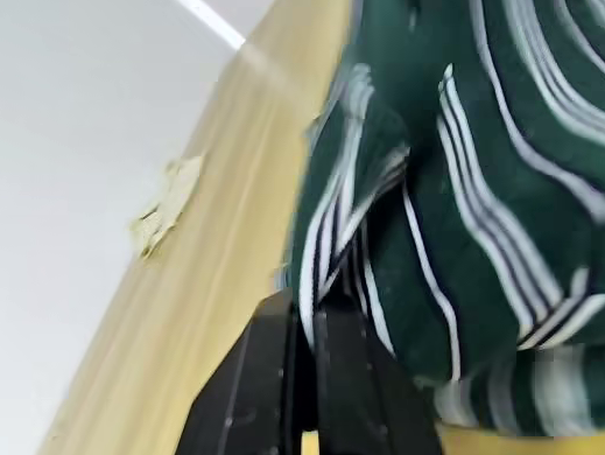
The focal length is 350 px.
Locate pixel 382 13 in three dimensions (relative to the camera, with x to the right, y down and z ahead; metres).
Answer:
(0.029, -0.077, 0.134)

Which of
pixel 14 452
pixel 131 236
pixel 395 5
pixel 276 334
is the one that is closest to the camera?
pixel 276 334

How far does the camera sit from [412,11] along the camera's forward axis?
5.36 inches

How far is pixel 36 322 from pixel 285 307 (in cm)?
65.9

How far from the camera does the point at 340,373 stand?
59 mm

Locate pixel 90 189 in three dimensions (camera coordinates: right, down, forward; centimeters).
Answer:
(-39.7, -7.0, 66.4)

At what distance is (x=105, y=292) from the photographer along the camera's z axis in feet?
2.096

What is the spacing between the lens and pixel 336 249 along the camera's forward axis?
0.080m

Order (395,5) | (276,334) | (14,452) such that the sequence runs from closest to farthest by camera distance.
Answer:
(276,334) < (395,5) < (14,452)

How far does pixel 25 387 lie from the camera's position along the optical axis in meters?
0.524

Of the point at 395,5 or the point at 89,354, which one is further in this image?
the point at 89,354

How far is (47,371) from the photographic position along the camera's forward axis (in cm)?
55.1

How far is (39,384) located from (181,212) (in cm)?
35.2

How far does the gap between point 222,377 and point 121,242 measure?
700 millimetres

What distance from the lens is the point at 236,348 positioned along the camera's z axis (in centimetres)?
6.6

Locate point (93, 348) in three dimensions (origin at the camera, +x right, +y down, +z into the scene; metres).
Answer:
(-0.364, 0.211, 0.598)

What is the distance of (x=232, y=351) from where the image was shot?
65mm

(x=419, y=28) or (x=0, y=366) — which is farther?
(x=0, y=366)

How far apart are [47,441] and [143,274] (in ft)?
0.965

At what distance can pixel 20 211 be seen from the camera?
0.580 meters

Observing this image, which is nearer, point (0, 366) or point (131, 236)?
point (0, 366)

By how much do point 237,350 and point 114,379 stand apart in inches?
20.00

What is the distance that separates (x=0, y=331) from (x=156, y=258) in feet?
0.820
